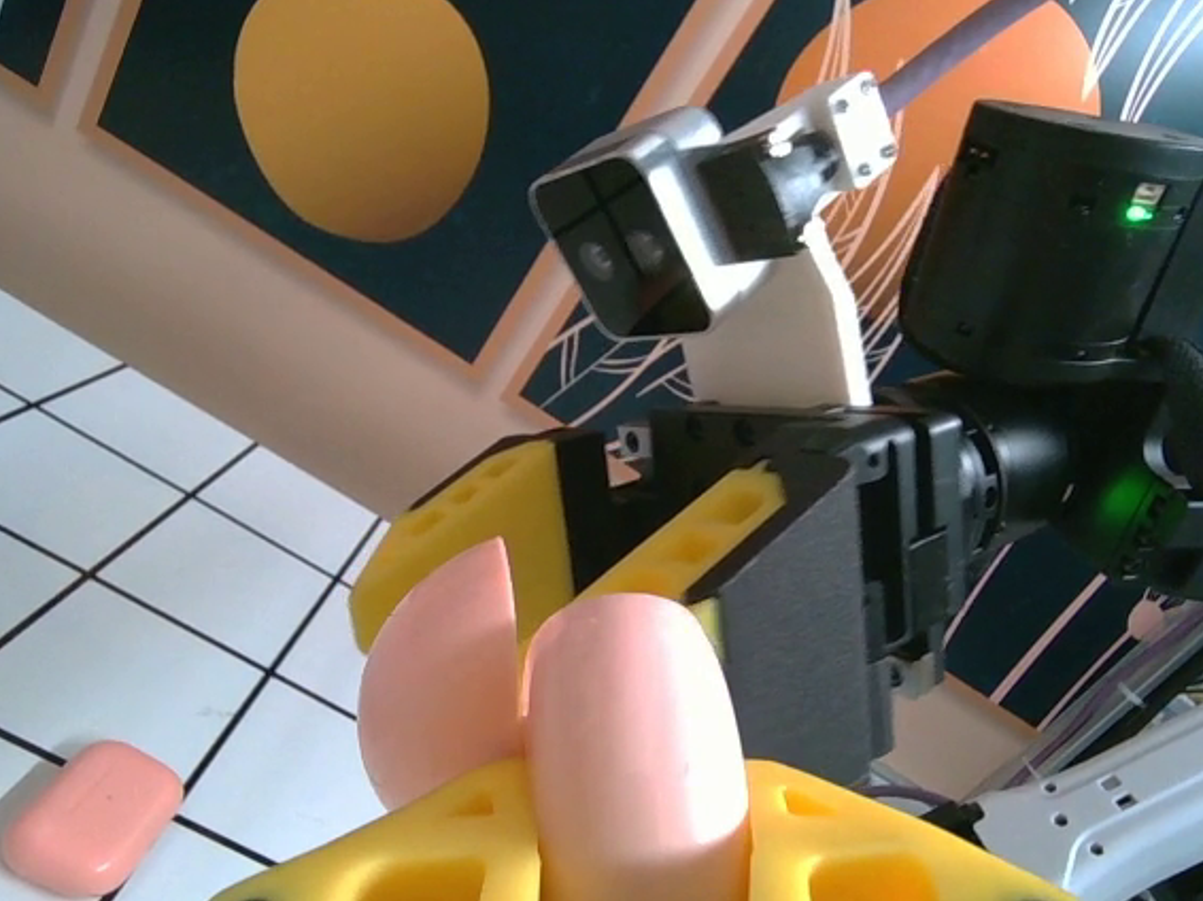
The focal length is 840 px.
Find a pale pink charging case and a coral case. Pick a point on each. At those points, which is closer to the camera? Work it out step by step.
Pale pink charging case: at (630, 729), depth ~ 7.4 cm
Coral case: at (92, 812), depth ~ 30.8 cm
Compare the depths: 7.4 < 30.8
Closer to the camera: pale pink charging case
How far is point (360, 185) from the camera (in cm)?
59.9
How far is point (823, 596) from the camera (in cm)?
13.6
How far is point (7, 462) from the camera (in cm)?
44.4
